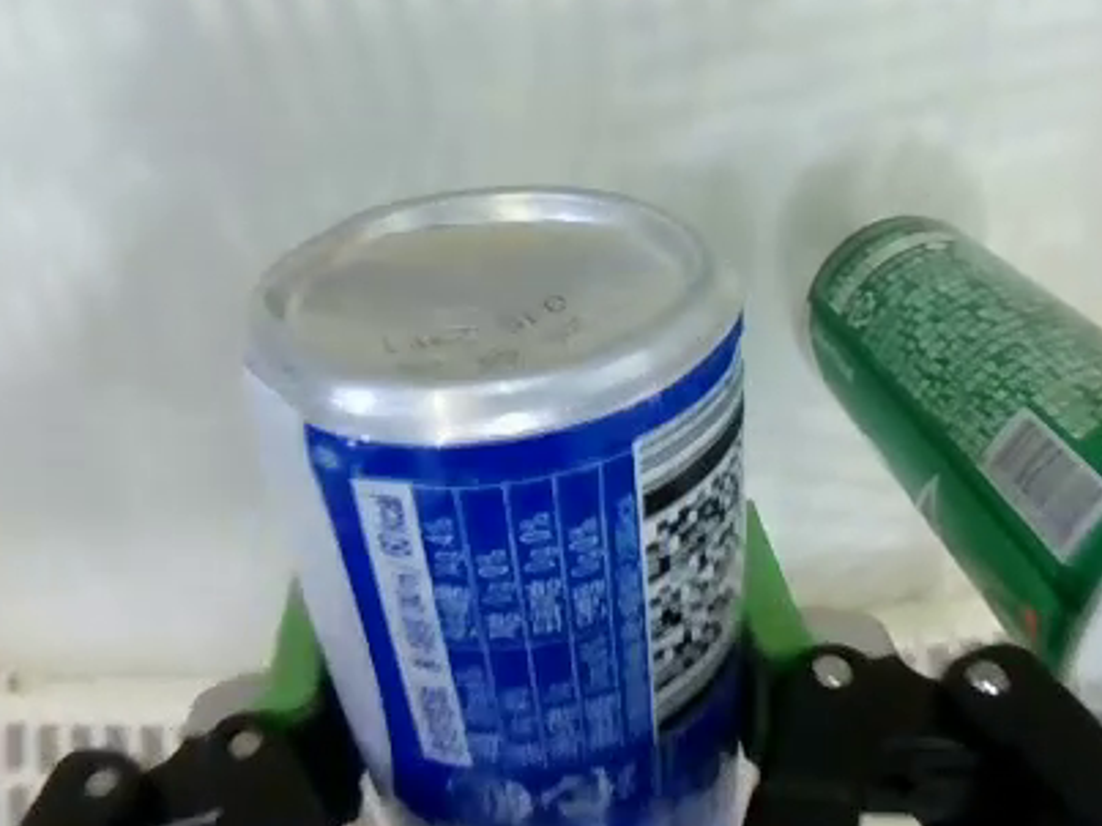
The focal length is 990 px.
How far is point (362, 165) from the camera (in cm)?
21.8
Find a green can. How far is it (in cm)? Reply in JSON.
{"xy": [977, 378], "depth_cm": 17.2}
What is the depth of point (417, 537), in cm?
9.1
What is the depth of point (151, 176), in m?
0.212
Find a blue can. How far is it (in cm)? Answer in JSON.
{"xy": [515, 570], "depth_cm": 9.2}
